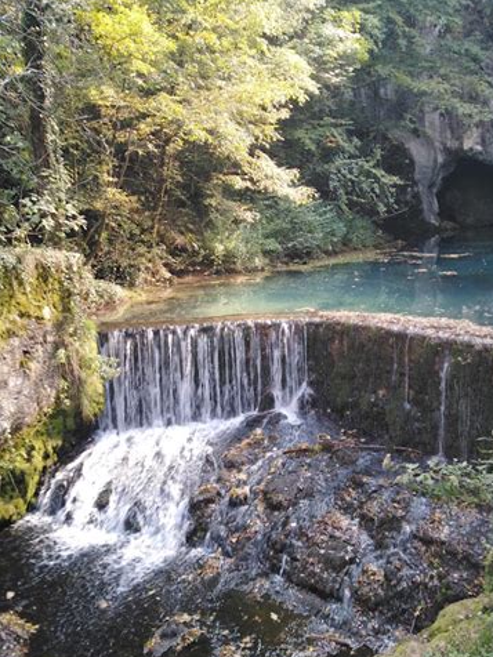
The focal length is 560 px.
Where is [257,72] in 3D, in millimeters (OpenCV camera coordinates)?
(223, -5204, 11206)

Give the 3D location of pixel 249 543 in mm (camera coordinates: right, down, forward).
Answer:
(26, 2149, 5647)

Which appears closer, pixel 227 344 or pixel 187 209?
pixel 227 344

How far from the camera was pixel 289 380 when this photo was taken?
27.0ft

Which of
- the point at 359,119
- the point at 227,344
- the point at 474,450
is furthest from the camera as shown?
the point at 359,119

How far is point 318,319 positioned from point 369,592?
13.5 feet

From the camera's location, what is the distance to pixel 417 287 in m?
12.3

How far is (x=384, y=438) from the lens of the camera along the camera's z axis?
7.17 meters

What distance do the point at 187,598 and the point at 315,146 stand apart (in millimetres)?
14312

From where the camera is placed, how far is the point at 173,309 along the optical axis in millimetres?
10123

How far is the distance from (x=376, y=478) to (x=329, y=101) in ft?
44.7

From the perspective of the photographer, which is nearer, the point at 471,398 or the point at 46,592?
the point at 46,592

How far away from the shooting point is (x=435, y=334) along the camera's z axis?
6.97m

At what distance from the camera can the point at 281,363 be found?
27.0ft

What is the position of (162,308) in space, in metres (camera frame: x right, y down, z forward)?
(-1.56, -0.37, 10.27)

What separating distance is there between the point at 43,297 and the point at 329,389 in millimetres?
4050

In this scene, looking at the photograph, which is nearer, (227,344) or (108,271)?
(227,344)

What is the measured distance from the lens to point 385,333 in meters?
7.36

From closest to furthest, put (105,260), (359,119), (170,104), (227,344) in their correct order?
(227,344), (170,104), (105,260), (359,119)

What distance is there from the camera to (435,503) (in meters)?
5.56

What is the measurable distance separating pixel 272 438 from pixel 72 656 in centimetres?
355

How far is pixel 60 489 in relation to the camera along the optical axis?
6.76m

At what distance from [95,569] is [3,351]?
2610mm
